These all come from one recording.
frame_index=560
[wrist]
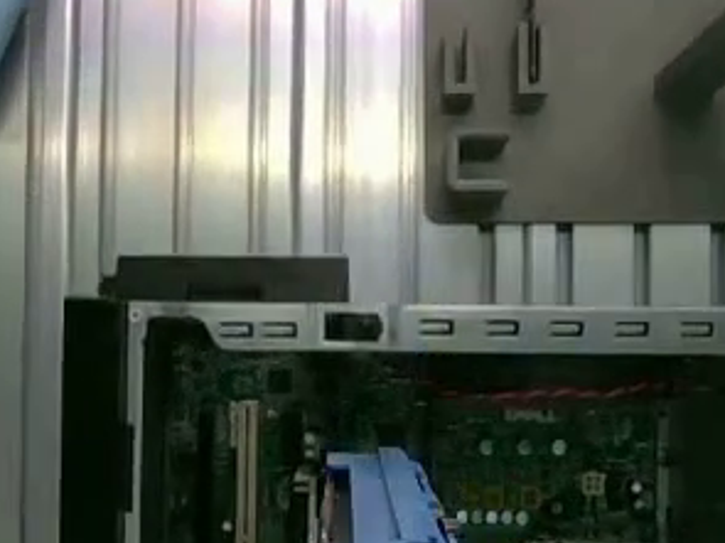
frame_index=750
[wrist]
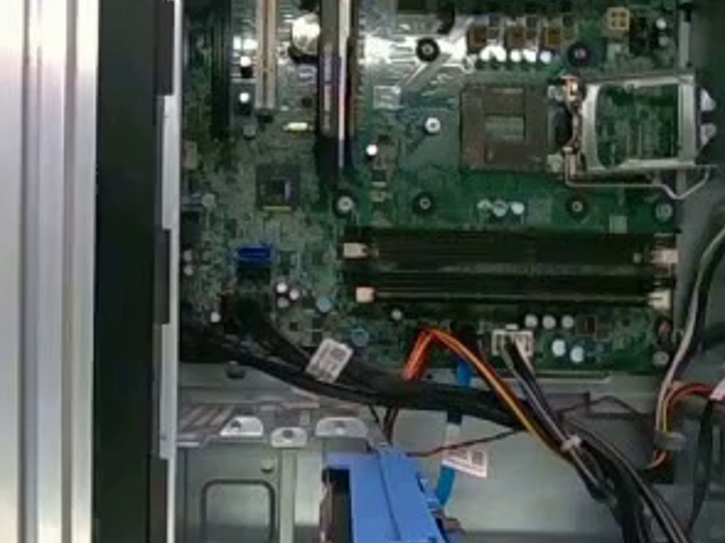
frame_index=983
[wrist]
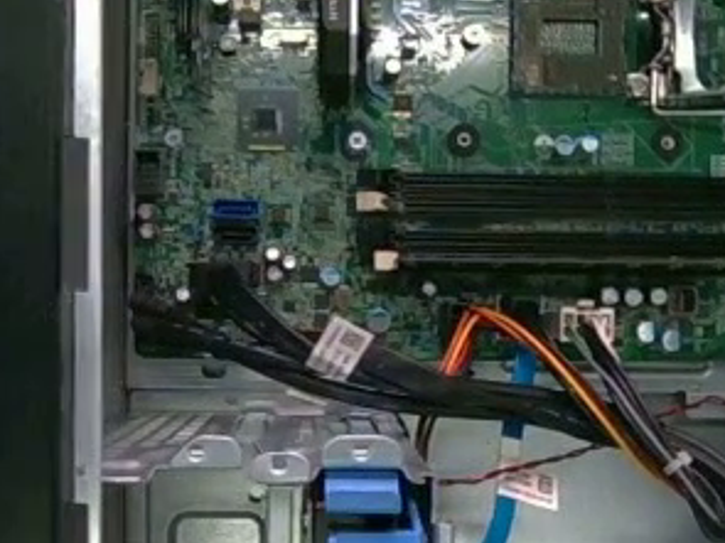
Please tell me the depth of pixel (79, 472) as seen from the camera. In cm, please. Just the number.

20.1

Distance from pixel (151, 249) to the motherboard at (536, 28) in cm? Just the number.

16.2

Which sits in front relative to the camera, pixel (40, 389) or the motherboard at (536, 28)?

pixel (40, 389)

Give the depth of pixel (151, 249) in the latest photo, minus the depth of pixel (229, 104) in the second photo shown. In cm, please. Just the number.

-12.7

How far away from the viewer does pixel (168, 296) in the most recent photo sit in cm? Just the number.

35.1

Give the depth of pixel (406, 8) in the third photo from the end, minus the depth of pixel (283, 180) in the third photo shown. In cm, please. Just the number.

16.5

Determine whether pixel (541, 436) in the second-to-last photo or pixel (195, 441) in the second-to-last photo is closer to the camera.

pixel (195, 441) in the second-to-last photo

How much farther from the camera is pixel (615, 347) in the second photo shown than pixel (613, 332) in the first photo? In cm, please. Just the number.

15.2

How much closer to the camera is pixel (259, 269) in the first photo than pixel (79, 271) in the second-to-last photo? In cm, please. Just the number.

12.5

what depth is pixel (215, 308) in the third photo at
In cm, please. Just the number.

32.5

